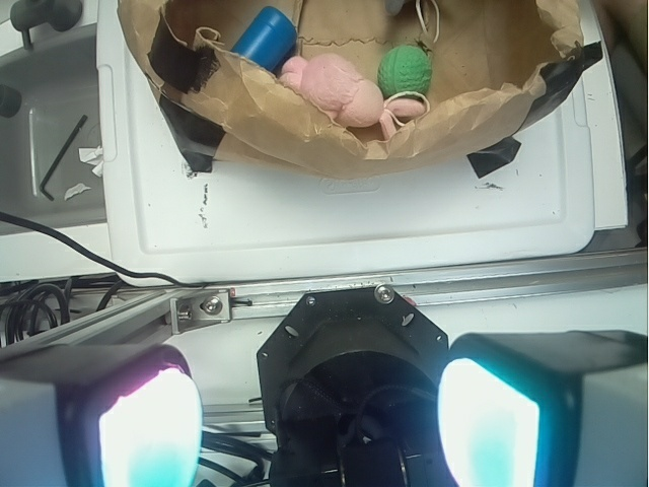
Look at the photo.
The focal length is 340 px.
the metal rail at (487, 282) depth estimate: 29.0 centimetres.
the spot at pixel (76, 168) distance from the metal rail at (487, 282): 47.5 centimetres.
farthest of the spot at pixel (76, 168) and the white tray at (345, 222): The spot at pixel (76, 168).
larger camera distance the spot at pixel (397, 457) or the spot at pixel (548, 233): The spot at pixel (548, 233).
